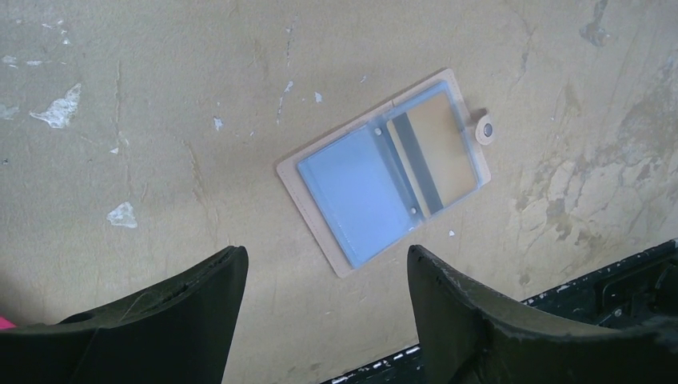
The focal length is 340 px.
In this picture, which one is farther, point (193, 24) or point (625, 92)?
point (625, 92)

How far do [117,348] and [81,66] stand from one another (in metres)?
0.204

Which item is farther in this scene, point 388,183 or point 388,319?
point 388,319

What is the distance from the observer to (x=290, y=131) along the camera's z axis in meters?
0.243

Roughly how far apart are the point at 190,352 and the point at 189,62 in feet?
0.606

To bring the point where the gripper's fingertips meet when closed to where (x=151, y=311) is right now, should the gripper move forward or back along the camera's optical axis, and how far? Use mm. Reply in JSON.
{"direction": "back", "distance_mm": 72}

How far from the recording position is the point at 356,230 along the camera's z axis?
272 millimetres

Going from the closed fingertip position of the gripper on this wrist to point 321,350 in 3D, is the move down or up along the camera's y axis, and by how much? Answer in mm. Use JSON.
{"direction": "down", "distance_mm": 104}

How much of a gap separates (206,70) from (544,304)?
14.97 inches

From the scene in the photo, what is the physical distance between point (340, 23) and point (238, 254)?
0.600 ft

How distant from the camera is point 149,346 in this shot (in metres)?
0.072

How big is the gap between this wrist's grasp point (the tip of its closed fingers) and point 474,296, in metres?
0.073

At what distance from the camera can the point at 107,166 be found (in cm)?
21.2

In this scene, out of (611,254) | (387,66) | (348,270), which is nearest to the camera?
(387,66)

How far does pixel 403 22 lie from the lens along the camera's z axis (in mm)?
254

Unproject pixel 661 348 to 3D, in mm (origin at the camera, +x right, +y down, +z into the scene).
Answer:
(33, 16, 35)

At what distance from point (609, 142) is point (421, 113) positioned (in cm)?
22.6

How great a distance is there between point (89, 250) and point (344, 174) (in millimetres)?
175

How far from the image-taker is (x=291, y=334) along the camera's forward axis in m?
0.274

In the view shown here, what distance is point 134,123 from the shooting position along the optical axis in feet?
0.695

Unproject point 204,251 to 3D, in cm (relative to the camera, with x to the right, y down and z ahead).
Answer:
(-9.8, 3.9, 24.0)

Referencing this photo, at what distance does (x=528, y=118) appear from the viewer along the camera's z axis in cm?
30.7

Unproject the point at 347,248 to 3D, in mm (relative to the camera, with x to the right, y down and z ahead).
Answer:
(3, 42, 273)

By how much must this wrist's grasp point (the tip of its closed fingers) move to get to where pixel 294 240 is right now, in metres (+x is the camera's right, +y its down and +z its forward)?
(-0.030, 0.009, 0.111)

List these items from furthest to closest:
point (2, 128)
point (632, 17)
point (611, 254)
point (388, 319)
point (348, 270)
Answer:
point (611, 254) → point (632, 17) → point (388, 319) → point (348, 270) → point (2, 128)

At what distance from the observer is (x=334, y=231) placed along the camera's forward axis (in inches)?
10.49

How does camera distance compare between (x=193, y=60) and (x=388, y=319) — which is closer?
(x=193, y=60)
